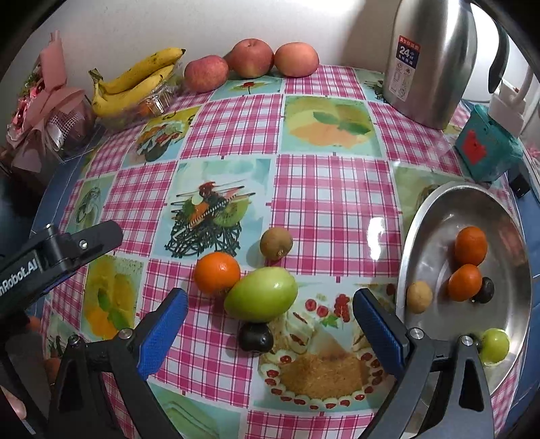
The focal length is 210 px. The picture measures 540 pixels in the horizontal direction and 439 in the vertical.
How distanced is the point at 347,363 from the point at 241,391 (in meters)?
0.090

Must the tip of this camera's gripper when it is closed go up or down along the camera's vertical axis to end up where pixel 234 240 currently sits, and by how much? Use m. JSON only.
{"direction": "up", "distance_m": 0.029}

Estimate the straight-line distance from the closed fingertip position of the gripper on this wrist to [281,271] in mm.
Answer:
17

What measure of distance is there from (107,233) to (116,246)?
0.010 m

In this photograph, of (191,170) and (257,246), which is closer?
(257,246)

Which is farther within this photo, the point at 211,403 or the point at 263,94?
the point at 263,94

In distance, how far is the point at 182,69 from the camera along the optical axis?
11.09 inches

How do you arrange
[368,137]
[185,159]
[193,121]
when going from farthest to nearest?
[193,121] → [185,159] → [368,137]

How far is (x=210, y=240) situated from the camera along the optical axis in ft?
0.616

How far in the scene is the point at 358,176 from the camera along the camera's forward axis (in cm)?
19.0

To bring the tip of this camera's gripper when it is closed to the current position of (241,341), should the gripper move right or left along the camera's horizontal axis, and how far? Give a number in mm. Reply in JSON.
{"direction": "left", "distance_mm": 21}

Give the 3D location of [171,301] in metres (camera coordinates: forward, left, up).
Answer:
(0.092, 0.049, -0.035)

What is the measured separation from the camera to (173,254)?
18.9 centimetres

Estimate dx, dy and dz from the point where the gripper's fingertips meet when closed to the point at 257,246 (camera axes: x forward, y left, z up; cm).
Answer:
(5.1, 1.1, 2.4)

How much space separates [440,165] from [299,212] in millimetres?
198

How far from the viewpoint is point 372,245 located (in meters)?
0.165

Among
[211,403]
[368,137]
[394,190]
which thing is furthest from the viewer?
[368,137]

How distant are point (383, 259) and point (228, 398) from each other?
18.1 centimetres

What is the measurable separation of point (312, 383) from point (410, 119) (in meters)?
0.344

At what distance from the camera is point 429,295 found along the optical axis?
12.2 cm

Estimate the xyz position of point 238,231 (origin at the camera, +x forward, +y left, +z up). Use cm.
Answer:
(18.7, 2.8, 0.1)

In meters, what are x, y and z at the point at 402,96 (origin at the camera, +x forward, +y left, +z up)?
(0.199, -0.187, 0.190)

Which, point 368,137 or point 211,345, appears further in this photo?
point 368,137

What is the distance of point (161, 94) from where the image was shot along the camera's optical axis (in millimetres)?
255

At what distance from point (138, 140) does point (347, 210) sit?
0.331m

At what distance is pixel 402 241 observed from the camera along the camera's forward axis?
0.161 meters

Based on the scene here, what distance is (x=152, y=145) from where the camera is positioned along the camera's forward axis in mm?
255
